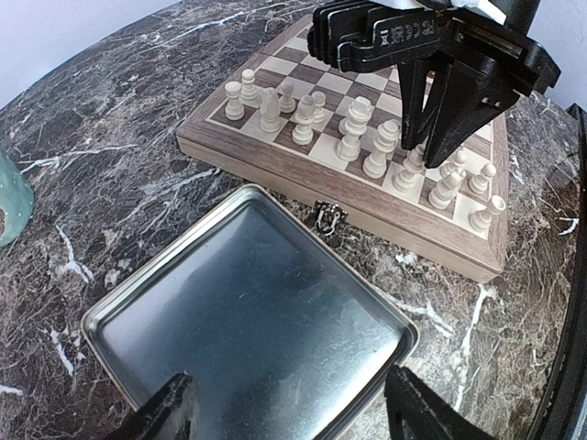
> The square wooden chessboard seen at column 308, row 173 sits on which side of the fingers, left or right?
Right.
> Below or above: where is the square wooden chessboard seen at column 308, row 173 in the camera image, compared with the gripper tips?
Above.
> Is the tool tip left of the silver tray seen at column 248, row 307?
No.
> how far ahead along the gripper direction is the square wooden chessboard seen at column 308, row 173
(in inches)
6.4 inches.
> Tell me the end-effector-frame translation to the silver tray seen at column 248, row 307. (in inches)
Left 1.1 inches / down 1.9 inches / forward 3.9 inches.
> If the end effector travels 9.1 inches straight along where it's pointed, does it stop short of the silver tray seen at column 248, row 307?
No.
